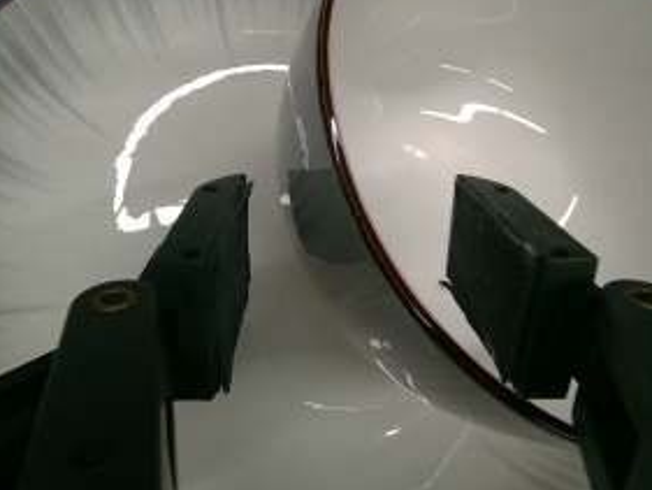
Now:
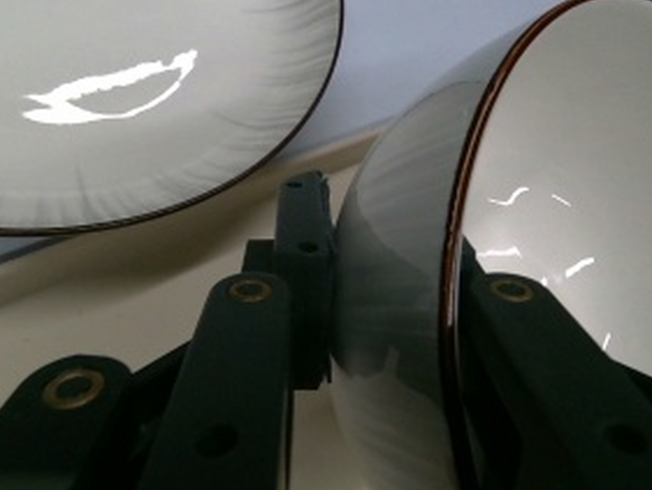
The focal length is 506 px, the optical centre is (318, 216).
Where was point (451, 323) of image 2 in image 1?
on the gripper
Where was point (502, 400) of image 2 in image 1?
on the gripper
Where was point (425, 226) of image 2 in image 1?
moved
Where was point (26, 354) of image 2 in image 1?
out of view
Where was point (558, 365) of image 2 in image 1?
on the gripper
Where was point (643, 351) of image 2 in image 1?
out of view
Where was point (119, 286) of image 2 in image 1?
out of view
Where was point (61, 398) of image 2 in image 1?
on the gripper
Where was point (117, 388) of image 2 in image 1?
on the gripper
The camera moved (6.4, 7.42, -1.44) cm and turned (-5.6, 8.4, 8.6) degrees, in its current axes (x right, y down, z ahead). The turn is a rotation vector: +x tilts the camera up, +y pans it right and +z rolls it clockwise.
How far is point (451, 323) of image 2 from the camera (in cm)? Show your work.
In image 1: it moves with the camera, so can't triangulate
Estimated depth ≈ 6.7 cm
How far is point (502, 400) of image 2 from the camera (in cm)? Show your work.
In image 1: it moves with the camera, so can't triangulate
Estimated depth ≈ 6.0 cm
